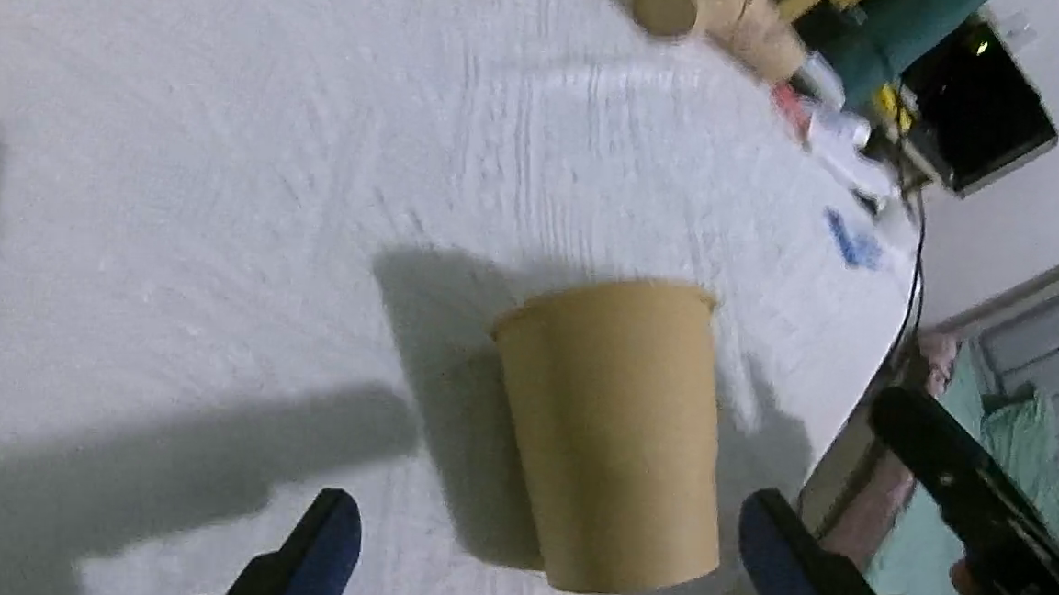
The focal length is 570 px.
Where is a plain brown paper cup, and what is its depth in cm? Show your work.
Position in the image: (607, 370)
Opposite edges: (603, 284), (609, 592)
Size in pixels = √((609 - 603)² + (592 - 284)²) = 308 px
Real size ≈ 8.3 cm
Distance = focal length · real size / size in pixels = 570 · 8.3 / 308 = 15.4 cm
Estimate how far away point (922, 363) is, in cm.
159.3
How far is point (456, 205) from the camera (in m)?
0.209
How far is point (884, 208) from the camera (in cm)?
50.9
